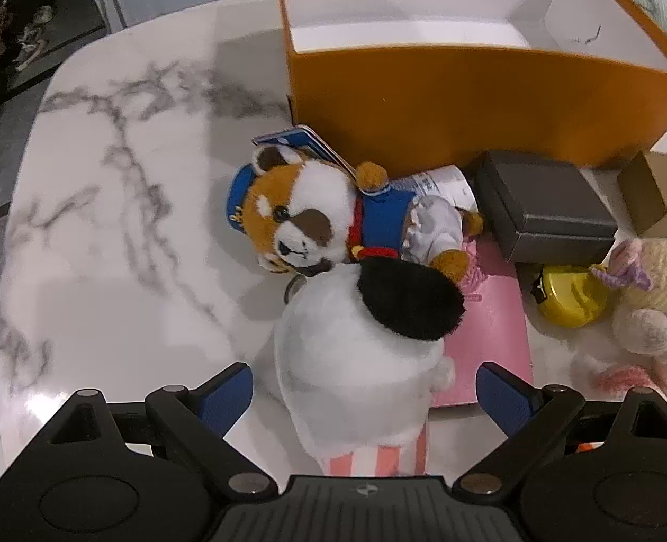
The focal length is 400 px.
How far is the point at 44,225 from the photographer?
259 millimetres

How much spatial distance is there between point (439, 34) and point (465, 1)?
6.1 centimetres

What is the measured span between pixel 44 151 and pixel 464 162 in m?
0.369

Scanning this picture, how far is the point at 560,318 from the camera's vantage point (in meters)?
0.199

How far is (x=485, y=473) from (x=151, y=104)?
338 millimetres

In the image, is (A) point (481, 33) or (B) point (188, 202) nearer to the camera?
(B) point (188, 202)

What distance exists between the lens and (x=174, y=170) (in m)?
0.260

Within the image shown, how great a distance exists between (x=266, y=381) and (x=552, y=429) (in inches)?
6.61

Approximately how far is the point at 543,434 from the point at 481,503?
0.026 m

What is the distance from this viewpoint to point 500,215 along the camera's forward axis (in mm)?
204

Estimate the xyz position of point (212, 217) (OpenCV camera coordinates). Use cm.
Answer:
(-8.0, -3.5, 24.7)

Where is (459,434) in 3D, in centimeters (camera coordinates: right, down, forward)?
(6.9, 9.1, 19.7)

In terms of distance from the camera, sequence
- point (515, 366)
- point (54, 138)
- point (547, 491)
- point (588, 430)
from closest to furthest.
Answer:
point (547, 491), point (588, 430), point (515, 366), point (54, 138)

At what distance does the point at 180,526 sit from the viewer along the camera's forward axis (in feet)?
0.157

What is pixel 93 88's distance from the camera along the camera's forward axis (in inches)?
12.14

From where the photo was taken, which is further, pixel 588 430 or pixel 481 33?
pixel 481 33

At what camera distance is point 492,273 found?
20.9cm

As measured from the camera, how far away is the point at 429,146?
22.2 centimetres

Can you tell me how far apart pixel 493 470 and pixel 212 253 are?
21.2cm

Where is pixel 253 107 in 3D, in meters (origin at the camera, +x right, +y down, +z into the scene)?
(-0.061, -0.121, 0.272)

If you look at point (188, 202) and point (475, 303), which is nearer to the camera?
point (475, 303)

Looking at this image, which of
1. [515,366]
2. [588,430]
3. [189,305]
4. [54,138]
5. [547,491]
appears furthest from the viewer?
[54,138]

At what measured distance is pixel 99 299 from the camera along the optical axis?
0.769 feet
